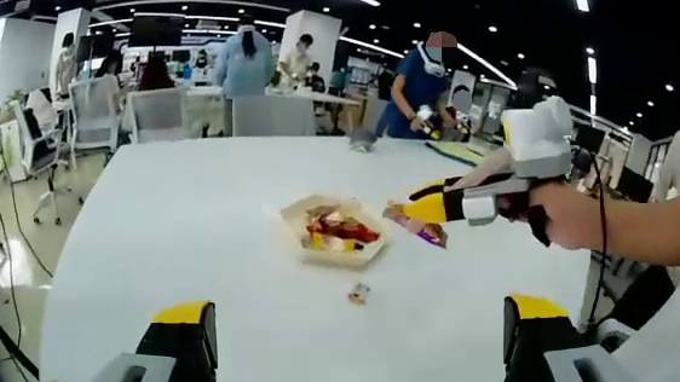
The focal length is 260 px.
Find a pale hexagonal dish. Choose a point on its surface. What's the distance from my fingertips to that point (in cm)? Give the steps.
Where the fingertips would meet: pixel (349, 281), depth ≈ 12.4 cm
Pale hexagonal dish: pixel (295, 213), depth ≈ 50.0 cm
Ahead = object depth − fingertip depth = 50.0 − 12.4 = 37.6 cm
Right of the fingertips ≈ -11.5 cm
Down from the fingertips ≈ 1.0 cm
Straight-line distance = √(ahead² + right² + down²) = √(37.6² + (-11.5)² + 1.0²) = 39.3 cm
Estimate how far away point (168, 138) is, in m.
1.426
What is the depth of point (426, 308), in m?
0.349
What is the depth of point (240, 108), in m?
1.013
